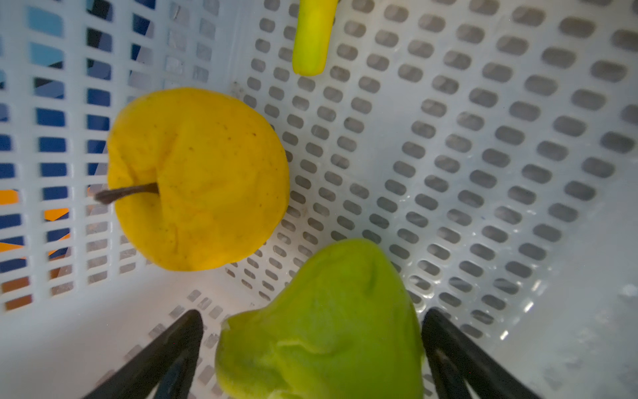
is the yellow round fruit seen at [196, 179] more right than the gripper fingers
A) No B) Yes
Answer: A)
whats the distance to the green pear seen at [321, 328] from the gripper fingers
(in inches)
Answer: 0.6 inches
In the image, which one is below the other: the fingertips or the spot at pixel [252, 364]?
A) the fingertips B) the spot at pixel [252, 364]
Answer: B)
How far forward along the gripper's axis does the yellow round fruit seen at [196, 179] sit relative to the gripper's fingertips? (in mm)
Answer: 6 millimeters
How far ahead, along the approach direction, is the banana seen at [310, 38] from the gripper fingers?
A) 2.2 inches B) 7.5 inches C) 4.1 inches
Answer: A)
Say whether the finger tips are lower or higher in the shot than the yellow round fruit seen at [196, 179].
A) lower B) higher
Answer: A)
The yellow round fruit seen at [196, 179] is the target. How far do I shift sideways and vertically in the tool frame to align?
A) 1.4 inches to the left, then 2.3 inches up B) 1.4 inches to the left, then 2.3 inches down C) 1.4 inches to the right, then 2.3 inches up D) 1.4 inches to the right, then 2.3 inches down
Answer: A)
